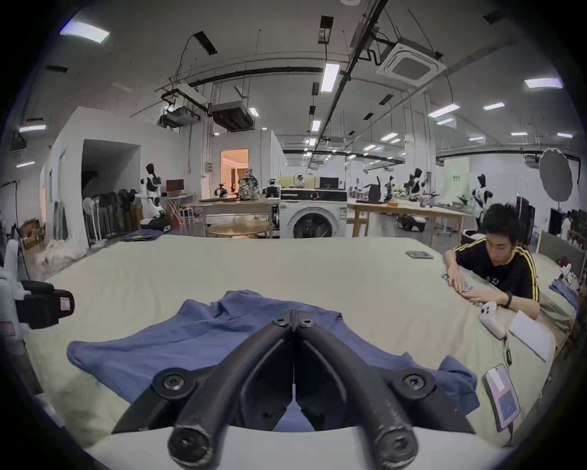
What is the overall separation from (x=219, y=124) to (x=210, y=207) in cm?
494.4

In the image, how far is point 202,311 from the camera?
1.189ft

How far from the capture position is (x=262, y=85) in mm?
5202

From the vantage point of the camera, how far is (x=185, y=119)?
4.301 m

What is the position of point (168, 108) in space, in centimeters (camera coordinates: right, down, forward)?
(-395.0, -398.5, 355.6)

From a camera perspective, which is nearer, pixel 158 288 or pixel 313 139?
pixel 158 288

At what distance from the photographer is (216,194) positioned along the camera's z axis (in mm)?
3438

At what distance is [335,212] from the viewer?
1.481 m

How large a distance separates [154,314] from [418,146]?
7.683 m

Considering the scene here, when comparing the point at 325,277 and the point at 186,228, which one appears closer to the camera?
the point at 325,277

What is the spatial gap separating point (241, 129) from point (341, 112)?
5375mm

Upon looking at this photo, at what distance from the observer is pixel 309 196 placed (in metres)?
1.445

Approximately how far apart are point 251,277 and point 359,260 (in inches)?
17.98

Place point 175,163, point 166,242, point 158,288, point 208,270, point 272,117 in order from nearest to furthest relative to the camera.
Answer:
1. point 158,288
2. point 208,270
3. point 166,242
4. point 175,163
5. point 272,117

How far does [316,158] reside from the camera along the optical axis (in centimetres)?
797.8

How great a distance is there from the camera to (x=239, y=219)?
205.8cm

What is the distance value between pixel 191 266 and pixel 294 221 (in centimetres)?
102.3

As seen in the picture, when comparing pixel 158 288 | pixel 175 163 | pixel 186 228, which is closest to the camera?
pixel 158 288

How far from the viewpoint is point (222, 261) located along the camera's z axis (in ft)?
2.271

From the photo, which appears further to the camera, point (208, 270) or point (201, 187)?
point (201, 187)

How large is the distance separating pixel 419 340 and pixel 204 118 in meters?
7.326

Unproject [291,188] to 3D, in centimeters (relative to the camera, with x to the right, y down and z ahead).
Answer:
(-1.6, -39.4, 145.1)

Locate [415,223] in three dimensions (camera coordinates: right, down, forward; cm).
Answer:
(294.9, -27.3, 355.3)
